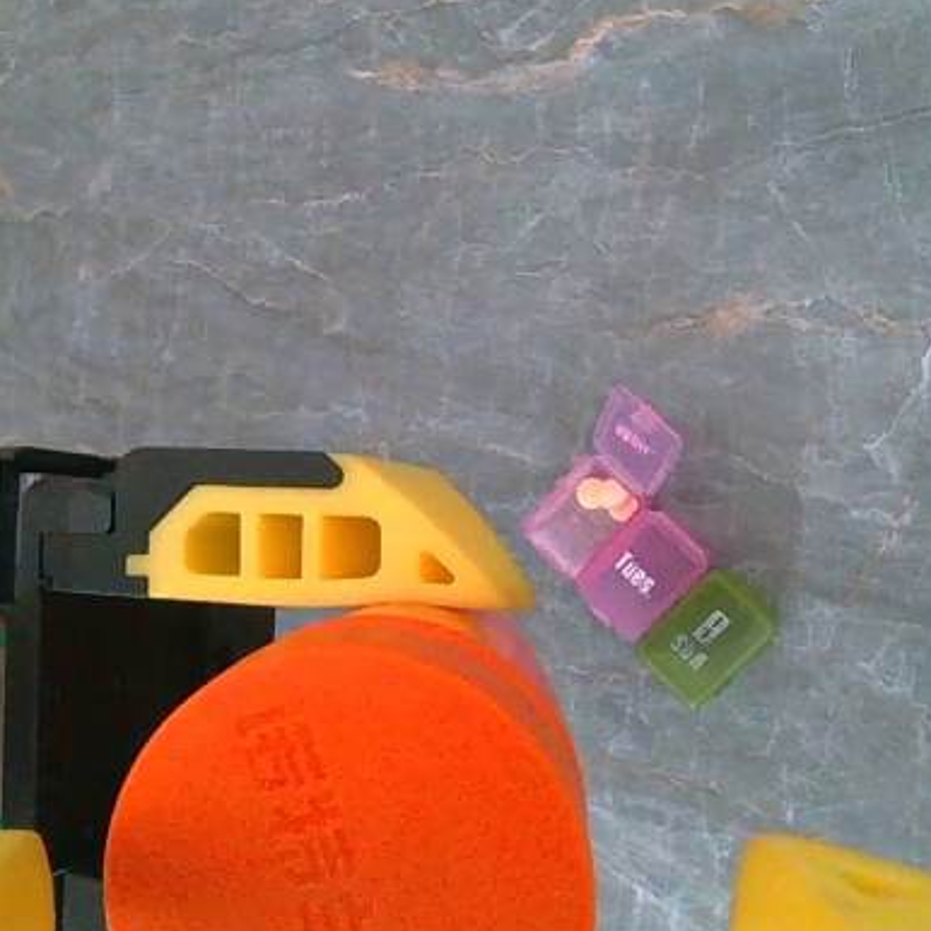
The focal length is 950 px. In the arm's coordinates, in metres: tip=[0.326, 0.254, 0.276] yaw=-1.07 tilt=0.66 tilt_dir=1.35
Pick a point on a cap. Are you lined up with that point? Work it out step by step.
Cap: pixel (350, 857)
Where the gripper would land if lowered straight down: (394, 877)
Error right in the image ≈ -0.003 m
Error up in the image ≈ 0.003 m
Image right, in the arm's axes = (cos(yaw), sin(yaw)) = (cos(-1.07), sin(-1.07)) = (0.480, -0.877)
Image up, in the arm's axes = (-sin(yaw), cos(yaw)) = (0.877, 0.480)
Move = error right · image right + error up · image up = -0.003 · (0.480, -0.877) + 0.003 · (0.877, 0.480) = (0.001, 0.004) m
New position = tip + move = (0.326, 0.254) + (0.001, 0.004) = (0.327, 0.258) m
Distance to move = √(0.001² + 0.004²) = 0.004 m
Lined up (within 0.02 m)? 0.004 < 0.02, so yes
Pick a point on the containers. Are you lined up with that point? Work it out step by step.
Containers: pixel (647, 558)
Where the gripper would land if lowered straight down: (394, 877)
Error right in the image ≈ -0.038 m, after correcting for the viewing angle (in raw pixels, the point is right of the landing spot)
Error up in the image ≈ 0.015 m
Image right, in the arm's axes = (cos(yaw), sin(yaw)) = (cos(-1.07), sin(-1.07)) = (0.480, -0.877)
Image up, in the arm's axes = (-sin(yaw), cos(yaw)) = (0.877, 0.480)
Move = error right · image right + error up · image up = -0.038 · (0.480, -0.877) + 0.015 · (0.877, 0.480) = (-0.005, 0.041) m
New position = tip + move = (0.326, 0.254) + (-0.005, 0.041) = (0.321, 0.295) m
Distance to move = √((-0.005)² + 0.041²) = 0.041 m
Lined up (within 0.02 m)? 0.041 ≥ 0.02, so no
